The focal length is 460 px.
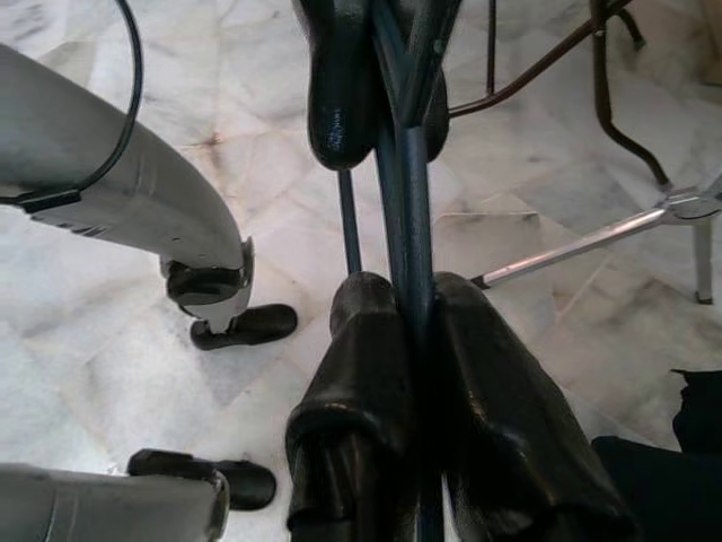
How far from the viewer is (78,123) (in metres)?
0.276

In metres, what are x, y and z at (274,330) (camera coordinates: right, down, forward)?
(-0.153, 0.107, 0.804)

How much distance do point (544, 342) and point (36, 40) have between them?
1.382 metres

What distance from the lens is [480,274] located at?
89.9 centimetres

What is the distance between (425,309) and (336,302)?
0.074 ft

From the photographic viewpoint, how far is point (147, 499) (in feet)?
1.138

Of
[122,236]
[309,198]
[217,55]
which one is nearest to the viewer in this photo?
[122,236]

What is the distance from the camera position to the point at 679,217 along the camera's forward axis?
665mm

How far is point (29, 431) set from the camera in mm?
752

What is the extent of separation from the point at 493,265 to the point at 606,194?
12.28 inches

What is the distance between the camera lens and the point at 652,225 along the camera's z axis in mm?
695

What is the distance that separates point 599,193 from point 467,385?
1.058 meters

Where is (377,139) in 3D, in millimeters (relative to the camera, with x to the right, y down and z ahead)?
(3, -27, 97)

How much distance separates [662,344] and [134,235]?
0.927 meters

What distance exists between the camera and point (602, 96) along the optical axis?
32.67 inches

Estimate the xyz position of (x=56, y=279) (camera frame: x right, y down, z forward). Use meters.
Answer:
(-0.579, 0.019, 0.867)

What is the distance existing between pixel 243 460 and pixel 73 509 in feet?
1.595

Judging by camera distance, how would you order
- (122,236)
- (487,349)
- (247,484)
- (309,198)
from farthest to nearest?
(309,198)
(247,484)
(122,236)
(487,349)

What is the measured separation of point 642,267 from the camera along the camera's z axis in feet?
3.034

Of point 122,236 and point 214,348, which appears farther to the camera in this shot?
point 214,348

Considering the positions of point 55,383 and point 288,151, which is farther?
point 288,151

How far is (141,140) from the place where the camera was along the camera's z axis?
322 millimetres

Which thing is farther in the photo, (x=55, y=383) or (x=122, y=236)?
(x=55, y=383)
